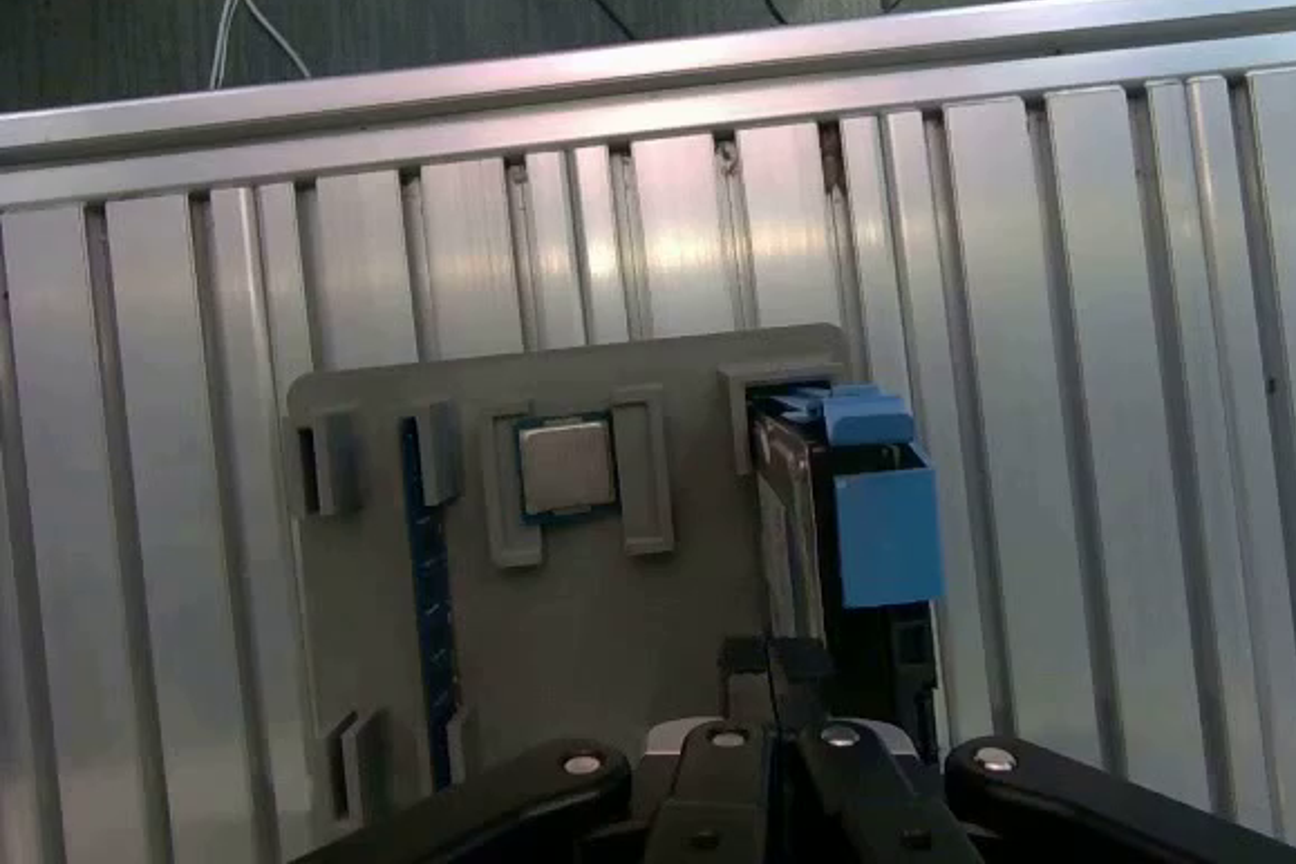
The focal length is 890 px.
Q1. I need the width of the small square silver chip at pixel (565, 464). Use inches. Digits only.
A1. 1.3

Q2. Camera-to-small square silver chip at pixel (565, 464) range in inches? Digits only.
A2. 12.4

